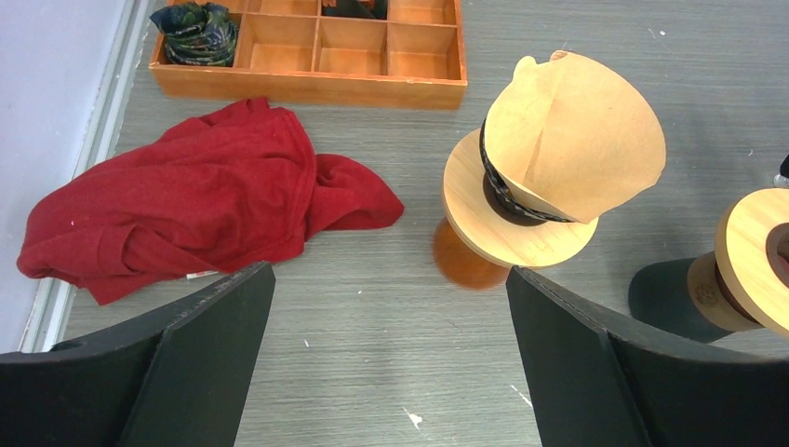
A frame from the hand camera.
* **left/right shift for the brown paper coffee filter:** 4.9 in to the right
* **the red cloth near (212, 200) separation from fingertips:** 11.0 in
* **the round wooden collar near (752, 233) left-right relation to gripper:** right
